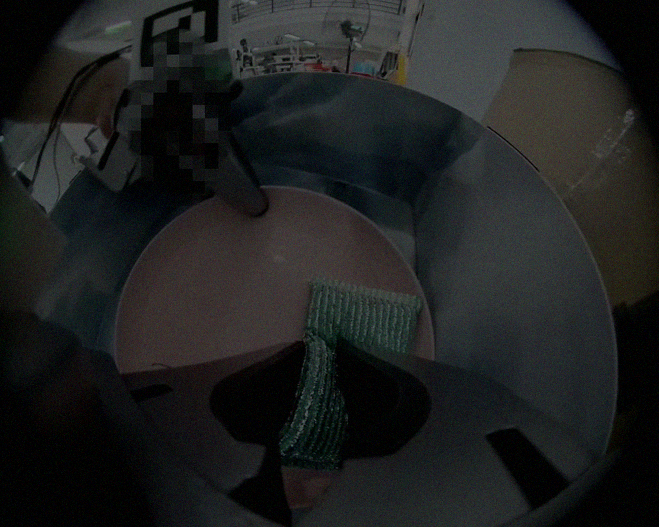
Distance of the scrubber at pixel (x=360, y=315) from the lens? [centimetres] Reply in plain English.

The depth is 11.3 centimetres.

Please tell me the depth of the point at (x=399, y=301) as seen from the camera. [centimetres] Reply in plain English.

Close to 11.3 centimetres.

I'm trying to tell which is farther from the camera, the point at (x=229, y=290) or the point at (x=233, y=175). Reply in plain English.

The point at (x=229, y=290) sits farther back.

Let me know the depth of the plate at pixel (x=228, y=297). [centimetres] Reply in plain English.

Roughly 12.4 centimetres.

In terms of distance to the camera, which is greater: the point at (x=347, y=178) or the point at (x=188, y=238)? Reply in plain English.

The point at (x=347, y=178) is further away.

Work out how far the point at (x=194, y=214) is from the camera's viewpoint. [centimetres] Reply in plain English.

About 11.4 centimetres.

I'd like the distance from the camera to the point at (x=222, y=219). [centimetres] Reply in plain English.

Estimated at 12.9 centimetres.

